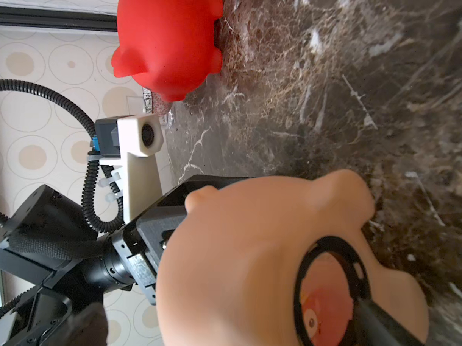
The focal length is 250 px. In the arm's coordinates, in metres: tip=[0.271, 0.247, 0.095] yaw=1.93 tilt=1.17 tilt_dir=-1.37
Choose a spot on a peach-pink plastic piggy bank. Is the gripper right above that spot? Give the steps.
Peach-pink plastic piggy bank: pixel (213, 276)
Going straight down, the gripper lands at: (233, 315)
Offset right in the image ≈ 0.001 m
Offset up in the image ≈ 0.019 m
Image right, in the arm's axes = (cos(yaw), sin(yaw)) = (cos(1.93), sin(1.93)) = (-0.352, 0.936)
Image up, in the arm's axes = (-sin(yaw), cos(yaw)) = (-0.936, -0.352)
Move = offset right × image right + offset up × image up = 0.001 × (-0.352, 0.936) + 0.019 × (-0.936, -0.352) = (-0.018, -0.006) m
Target = tip + move = (0.271, 0.247) + (-0.018, -0.006) = (0.253, 0.241) m
Distance to move = √((-0.018)² + (-0.006)²) = 0.019 m
Lined up (within 0.02 m)? 0.019 < 0.02, so yes
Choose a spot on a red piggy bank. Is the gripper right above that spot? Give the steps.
Red piggy bank: pixel (168, 54)
Going straight down, the gripper lands at: (233, 315)
Offset right in the image ≈ -0.203 m
Offset up in the image ≈ 0.101 m
Image right, in the arm's axes = (cos(yaw), sin(yaw)) = (cos(1.93), sin(1.93)) = (-0.352, 0.936)
Image up, in the arm's axes = (-sin(yaw), cos(yaw)) = (-0.936, -0.352)
Move = offset right × image right + offset up × image up = -0.203 × (-0.352, 0.936) + 0.101 × (-0.936, -0.352) = (-0.023, -0.226) m
Target = tip + move = (0.271, 0.247) + (-0.023, -0.226) = (0.248, 0.021) m
Distance to move = √((-0.023)² + (-0.226)²) = 0.227 m
Lined up (within 0.02 m)? 0.227 ≥ 0.02, so no
